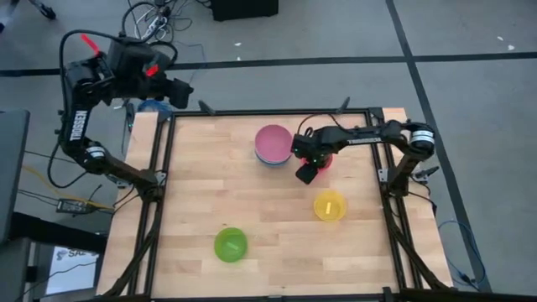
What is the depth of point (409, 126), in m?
0.72
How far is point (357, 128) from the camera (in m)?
0.76
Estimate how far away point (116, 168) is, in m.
0.75
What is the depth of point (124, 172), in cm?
79.0
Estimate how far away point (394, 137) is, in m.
0.68
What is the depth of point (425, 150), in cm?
68.3
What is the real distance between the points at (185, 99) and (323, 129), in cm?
41.2
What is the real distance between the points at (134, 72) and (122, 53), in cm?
4.3
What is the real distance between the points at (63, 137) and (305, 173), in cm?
68.6
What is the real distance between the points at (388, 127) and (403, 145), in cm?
5.9
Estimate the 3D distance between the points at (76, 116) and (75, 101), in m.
0.05
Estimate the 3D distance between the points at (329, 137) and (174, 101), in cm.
43.8
